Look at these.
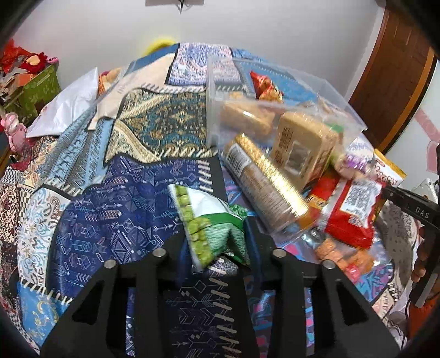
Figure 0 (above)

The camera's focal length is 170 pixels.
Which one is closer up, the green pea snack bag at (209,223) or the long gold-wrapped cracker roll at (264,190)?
the green pea snack bag

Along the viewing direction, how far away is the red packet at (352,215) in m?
0.108 meters

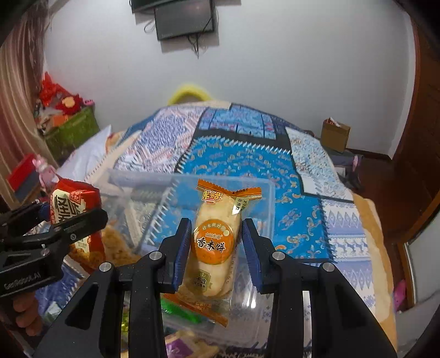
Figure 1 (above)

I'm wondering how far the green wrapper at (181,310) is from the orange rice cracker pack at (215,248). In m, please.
0.076 meters

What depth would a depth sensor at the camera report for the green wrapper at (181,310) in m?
0.115 meters

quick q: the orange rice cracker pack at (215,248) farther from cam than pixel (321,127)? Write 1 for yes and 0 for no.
0

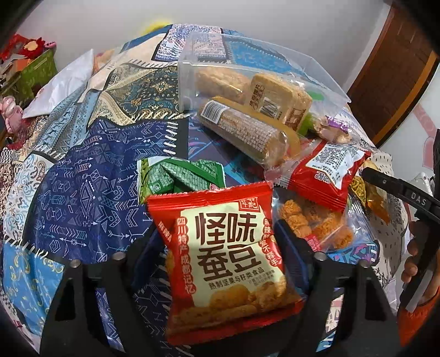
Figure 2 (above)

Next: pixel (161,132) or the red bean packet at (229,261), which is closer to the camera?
the red bean packet at (229,261)

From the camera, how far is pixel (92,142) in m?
0.149 meters

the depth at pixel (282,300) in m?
0.064 meters

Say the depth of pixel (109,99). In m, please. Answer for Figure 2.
0.202 meters

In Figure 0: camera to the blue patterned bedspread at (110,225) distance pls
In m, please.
0.129 meters

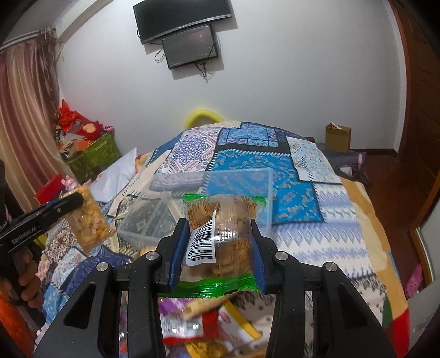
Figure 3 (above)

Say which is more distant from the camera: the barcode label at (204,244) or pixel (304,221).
pixel (304,221)

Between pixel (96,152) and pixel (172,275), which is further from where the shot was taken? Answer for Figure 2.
pixel (96,152)

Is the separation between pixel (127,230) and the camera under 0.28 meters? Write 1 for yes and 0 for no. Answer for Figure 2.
1

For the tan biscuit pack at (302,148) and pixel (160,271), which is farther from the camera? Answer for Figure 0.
the tan biscuit pack at (302,148)

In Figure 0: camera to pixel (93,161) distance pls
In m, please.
0.198 meters

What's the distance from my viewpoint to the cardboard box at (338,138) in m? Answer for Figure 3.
0.942 meters

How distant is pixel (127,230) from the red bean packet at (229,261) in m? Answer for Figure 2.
0.089 meters

